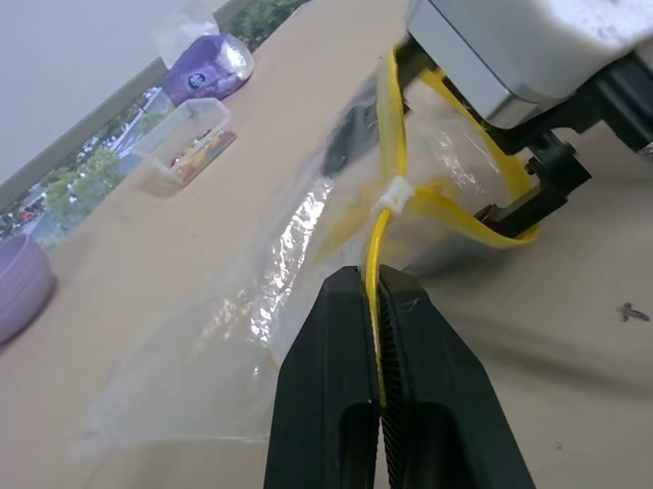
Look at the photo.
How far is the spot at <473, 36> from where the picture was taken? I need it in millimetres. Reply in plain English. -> 91 millimeters from the camera.
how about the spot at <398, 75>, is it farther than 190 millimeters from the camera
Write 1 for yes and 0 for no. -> 0
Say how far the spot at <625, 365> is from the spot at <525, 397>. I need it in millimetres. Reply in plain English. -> approx 31 millimeters
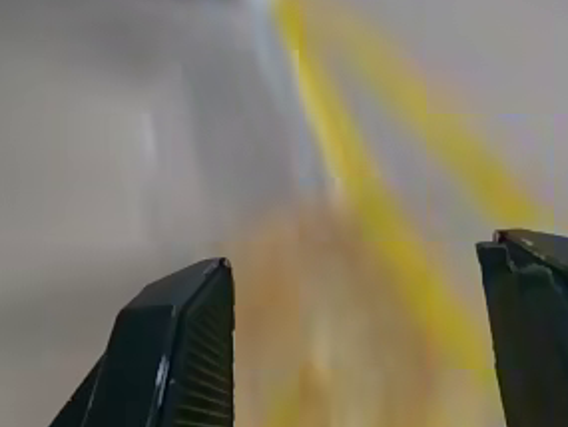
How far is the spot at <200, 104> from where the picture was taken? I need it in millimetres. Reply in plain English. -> 295 millimeters from the camera.
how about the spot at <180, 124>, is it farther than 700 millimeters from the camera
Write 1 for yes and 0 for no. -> 0
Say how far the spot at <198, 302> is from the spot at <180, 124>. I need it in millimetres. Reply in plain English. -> approx 213 millimeters
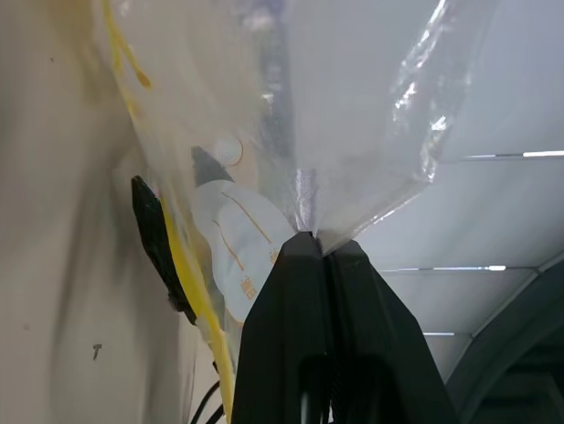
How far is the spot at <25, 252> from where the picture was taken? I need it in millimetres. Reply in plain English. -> 120 millimeters from the camera.
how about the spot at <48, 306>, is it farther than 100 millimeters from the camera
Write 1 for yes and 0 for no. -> 1
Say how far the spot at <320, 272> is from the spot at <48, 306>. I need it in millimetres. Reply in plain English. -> approx 113 millimeters
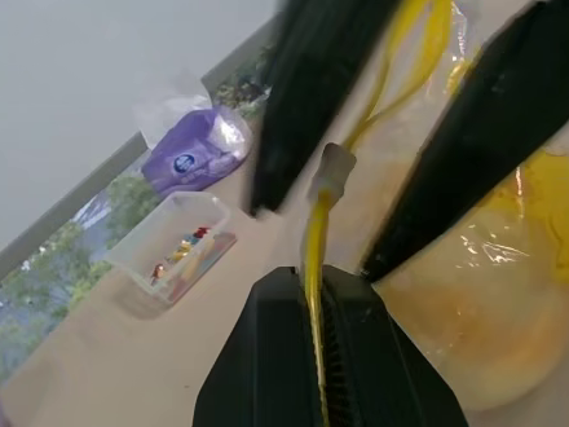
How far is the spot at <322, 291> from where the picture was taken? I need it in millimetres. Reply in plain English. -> 83 millimeters from the camera.
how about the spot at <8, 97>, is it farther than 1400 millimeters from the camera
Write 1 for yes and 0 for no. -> 0
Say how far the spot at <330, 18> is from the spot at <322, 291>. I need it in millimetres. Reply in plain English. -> approx 45 millimeters
